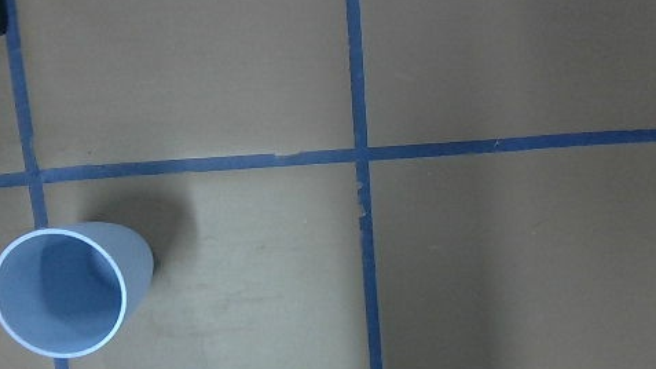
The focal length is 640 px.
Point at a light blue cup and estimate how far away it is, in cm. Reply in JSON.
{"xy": [68, 282], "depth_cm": 45.8}
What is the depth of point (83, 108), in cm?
46.1
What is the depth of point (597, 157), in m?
0.482
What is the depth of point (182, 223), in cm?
47.8
